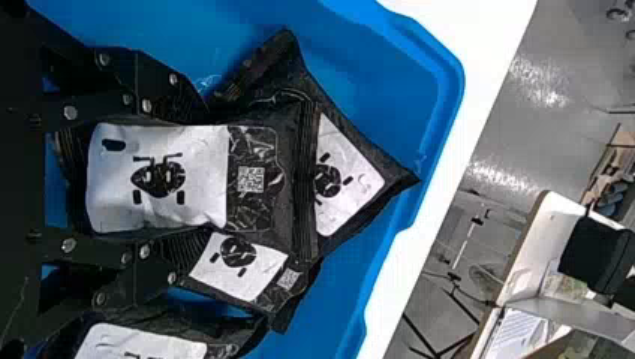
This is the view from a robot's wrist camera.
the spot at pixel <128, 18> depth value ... 158 mm
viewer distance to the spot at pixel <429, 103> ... 223 mm
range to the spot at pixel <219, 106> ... 189 mm
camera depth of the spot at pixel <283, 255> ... 227 mm
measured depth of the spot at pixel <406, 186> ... 211 mm
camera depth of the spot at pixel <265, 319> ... 235 mm
